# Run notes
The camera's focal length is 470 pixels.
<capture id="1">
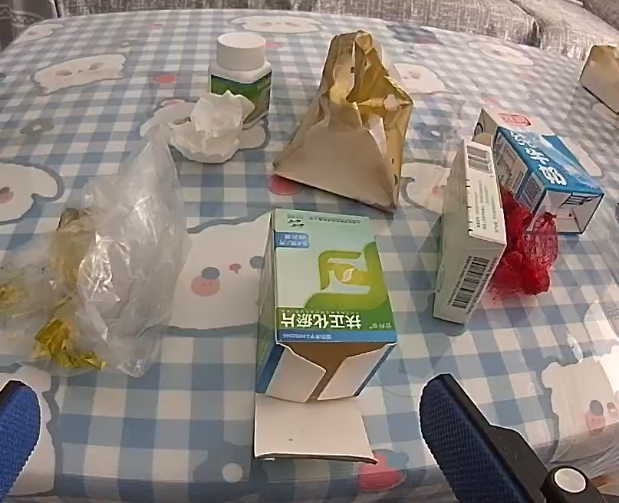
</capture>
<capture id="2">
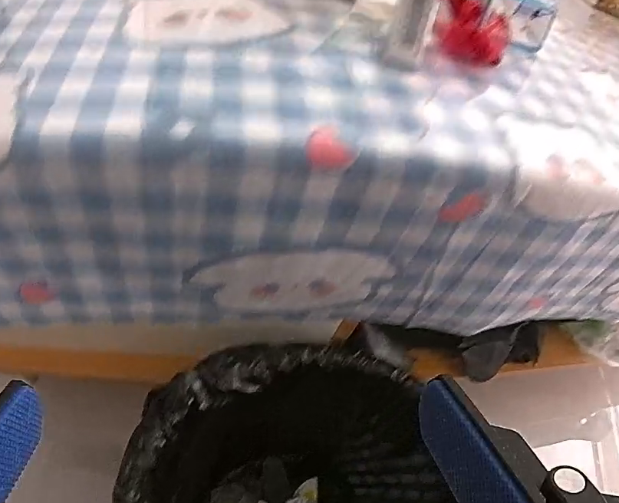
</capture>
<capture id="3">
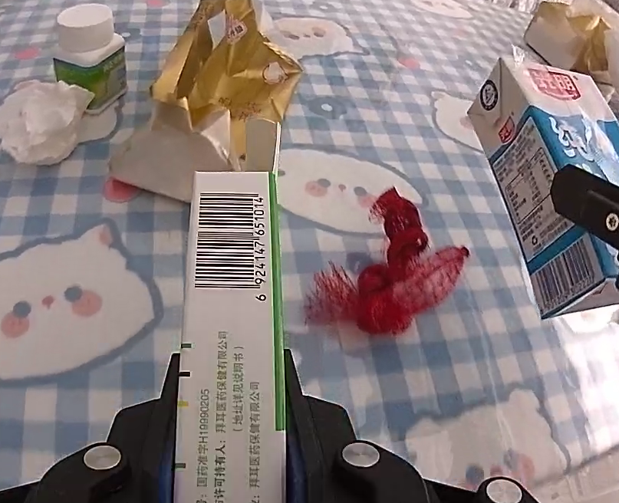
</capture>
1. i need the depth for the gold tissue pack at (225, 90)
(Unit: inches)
Approximately 11.8 inches
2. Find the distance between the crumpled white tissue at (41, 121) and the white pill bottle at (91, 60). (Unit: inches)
Approximately 2.1 inches
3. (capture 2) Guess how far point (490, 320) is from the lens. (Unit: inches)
Approximately 13.6 inches
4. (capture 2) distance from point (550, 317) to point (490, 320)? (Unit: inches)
Approximately 3.0 inches
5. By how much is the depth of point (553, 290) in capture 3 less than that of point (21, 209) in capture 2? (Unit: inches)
1.1 inches
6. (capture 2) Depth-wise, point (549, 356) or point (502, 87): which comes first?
Point (502, 87)
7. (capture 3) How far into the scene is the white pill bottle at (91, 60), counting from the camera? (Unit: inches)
Approximately 10.0 inches
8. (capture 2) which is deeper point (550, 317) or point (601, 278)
Point (550, 317)
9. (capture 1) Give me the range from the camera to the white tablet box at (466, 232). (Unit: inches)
Approximately 8.4 inches
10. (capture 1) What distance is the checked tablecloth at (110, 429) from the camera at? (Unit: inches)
Approximately 7.1 inches
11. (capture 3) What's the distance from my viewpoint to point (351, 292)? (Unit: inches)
Approximately 9.0 inches
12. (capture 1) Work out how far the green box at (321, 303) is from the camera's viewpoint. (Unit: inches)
Approximately 7.3 inches
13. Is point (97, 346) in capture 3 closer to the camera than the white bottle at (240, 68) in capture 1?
Yes
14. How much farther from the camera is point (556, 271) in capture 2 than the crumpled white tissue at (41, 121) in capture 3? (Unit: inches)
2.6 inches
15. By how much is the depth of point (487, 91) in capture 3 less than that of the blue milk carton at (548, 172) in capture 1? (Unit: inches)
4.0 inches
